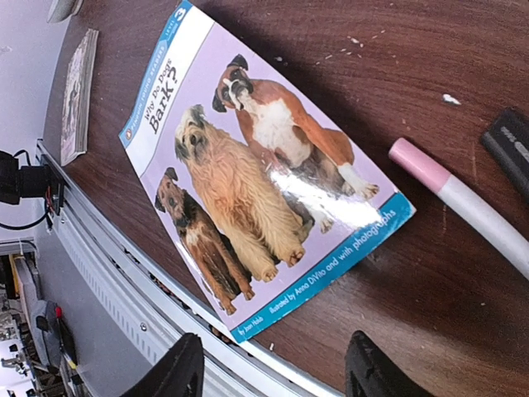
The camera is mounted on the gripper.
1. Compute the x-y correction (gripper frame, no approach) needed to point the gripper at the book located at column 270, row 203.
0.001 m to the left, then 0.024 m up
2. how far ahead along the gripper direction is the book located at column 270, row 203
0.072 m
